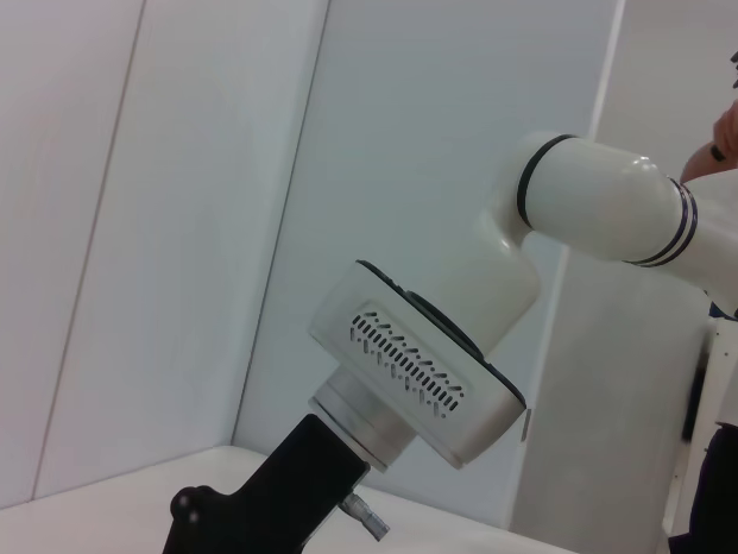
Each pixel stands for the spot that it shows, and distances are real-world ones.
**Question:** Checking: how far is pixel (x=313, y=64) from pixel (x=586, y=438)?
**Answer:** 120 centimetres

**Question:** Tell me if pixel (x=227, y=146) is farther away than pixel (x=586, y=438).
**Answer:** nope

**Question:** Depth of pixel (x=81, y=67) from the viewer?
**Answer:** 60 centimetres

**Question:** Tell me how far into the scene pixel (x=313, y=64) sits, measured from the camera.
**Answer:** 102 centimetres

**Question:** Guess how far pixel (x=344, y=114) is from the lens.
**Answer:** 101 centimetres

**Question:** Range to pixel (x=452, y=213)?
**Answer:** 97 centimetres

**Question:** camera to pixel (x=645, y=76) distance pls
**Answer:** 189 centimetres

